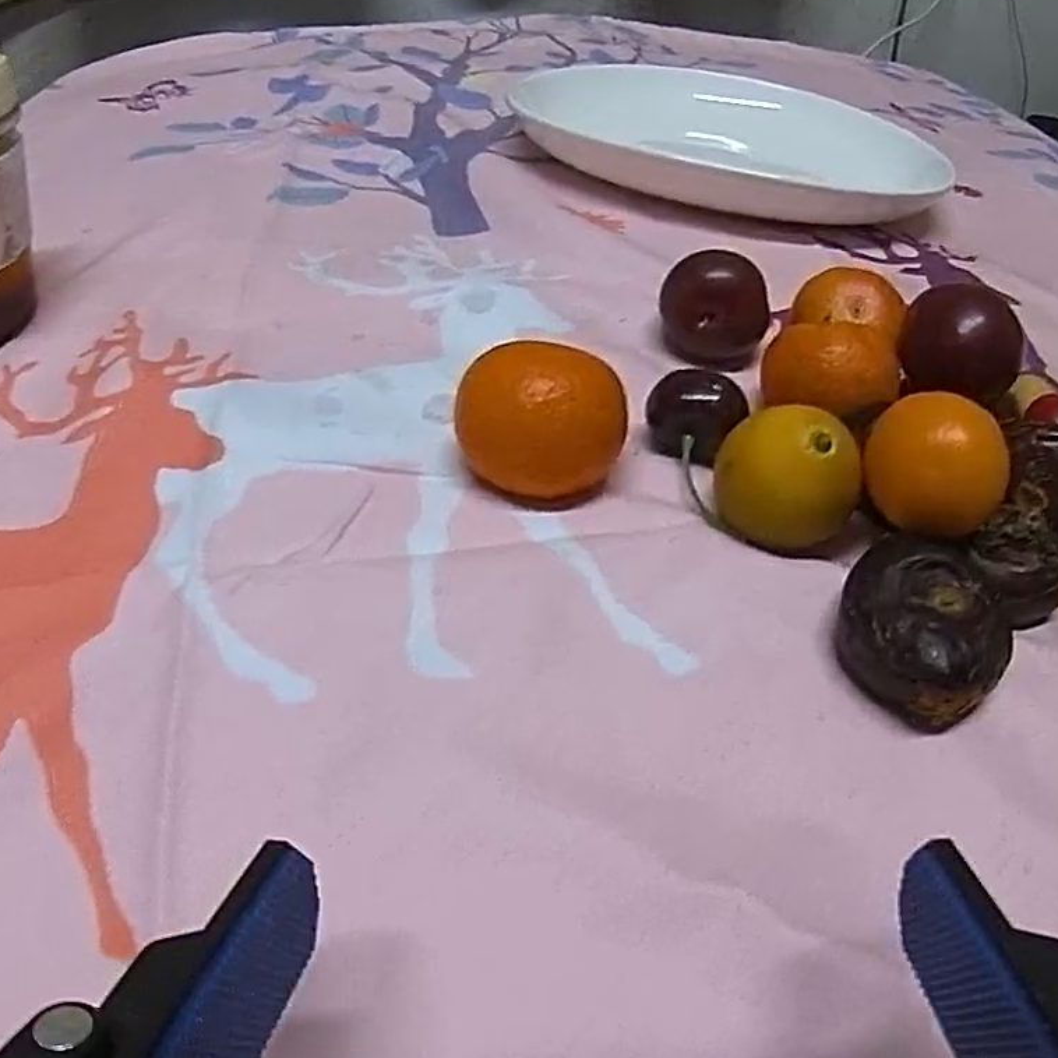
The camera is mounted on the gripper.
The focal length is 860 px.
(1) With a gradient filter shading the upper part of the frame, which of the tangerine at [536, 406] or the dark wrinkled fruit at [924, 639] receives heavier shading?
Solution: the tangerine
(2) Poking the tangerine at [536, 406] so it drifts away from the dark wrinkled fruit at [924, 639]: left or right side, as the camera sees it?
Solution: right
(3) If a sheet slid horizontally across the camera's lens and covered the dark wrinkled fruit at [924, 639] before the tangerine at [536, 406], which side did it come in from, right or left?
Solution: right
